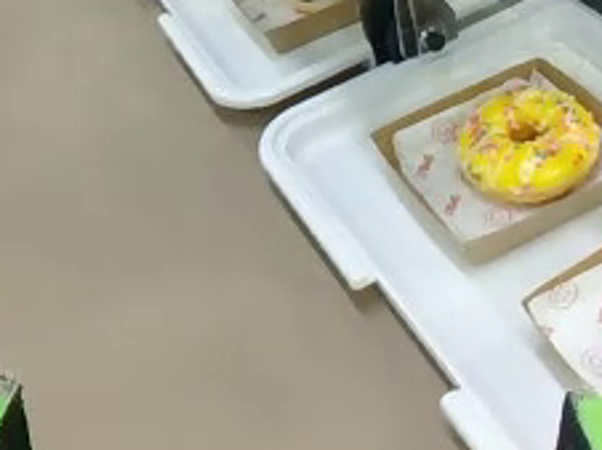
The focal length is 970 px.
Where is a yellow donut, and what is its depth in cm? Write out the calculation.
Position in the image: (528, 147)
Endpoints: (456, 147), (600, 147)
Size in pixels = 600 - 456 = 144 px
Physical size ≈ 9.5 cm
Distance from the camera = focal length · physical size / size in pixels = 970 · 9.5 / 144 = 64.0 cm
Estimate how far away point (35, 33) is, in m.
0.95
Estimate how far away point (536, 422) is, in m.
0.48
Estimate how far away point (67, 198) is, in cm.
74.3
